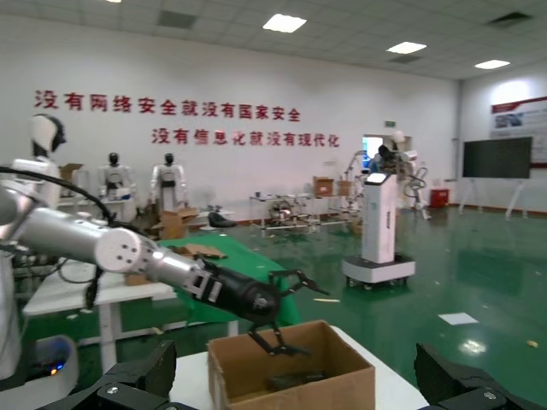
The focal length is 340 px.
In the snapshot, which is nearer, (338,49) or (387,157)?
(387,157)

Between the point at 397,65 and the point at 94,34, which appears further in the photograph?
the point at 397,65

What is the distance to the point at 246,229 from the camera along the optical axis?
235.65 inches

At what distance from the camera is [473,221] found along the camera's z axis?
6258 mm

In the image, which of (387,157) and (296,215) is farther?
(296,215)

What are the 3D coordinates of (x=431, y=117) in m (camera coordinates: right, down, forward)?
(3.493, -2.013, 7.461)

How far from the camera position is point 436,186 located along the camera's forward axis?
24.915ft

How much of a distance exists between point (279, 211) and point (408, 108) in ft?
12.595

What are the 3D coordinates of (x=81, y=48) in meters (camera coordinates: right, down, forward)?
(-2.857, -2.347, 4.885)

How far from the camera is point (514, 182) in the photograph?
6527mm

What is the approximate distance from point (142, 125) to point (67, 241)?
5.356 metres

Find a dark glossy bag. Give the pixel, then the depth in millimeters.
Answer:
(295, 377), 817 millimeters

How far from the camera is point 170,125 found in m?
5.522

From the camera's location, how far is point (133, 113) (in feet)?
17.333

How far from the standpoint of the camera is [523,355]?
217.5cm

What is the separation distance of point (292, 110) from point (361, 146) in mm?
1682

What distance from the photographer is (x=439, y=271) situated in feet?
12.415

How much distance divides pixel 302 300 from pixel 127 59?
178.56 inches
